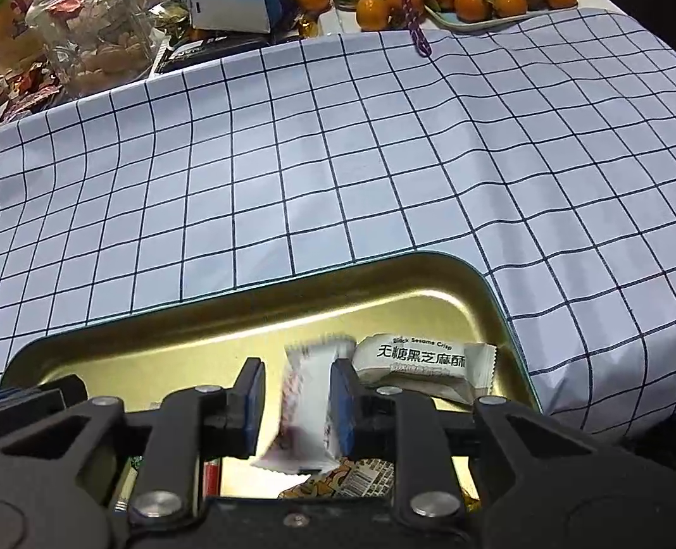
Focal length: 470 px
(1) Kindly provide the distance between the spot at (635, 377) and the gold metal tray at (225, 339). Measure in metres. Tell me briefly.
Solution: Approximately 0.249 meters.
(2) Compute the depth of the gold metal tray at (225, 339) in camera coordinates. Measure in metres. Answer in a sentence.
Solution: It's 0.276 meters away.
(3) Estimate the camera's range to the spot at (640, 320). Measure in metres. Tell me briefly.
Solution: Looks like 0.244 meters.
(4) depth from camera for the spot at (420, 388)
Measure in metres. Answer in a sentence.
Solution: The spot at (420, 388) sits about 0.241 meters away.
(5) Tell me the distance from the camera to the spot at (261, 289). Measure in metres. Tell me briefly.
Solution: Somewhere near 0.265 meters.
(6) From the camera's point of view, which is nearer: the spot at (635, 377) or the spot at (266, 260)? Answer in a sentence.
Solution: The spot at (635, 377) is in front.
(7) How far away from the viewer does the spot at (140, 376) sit, in metres? Tell me briefly.
Solution: 0.268 meters.
(8) Let me know the depth of the spot at (468, 252). Measure in metres. Tell me briefly.
Solution: 0.295 meters or so.
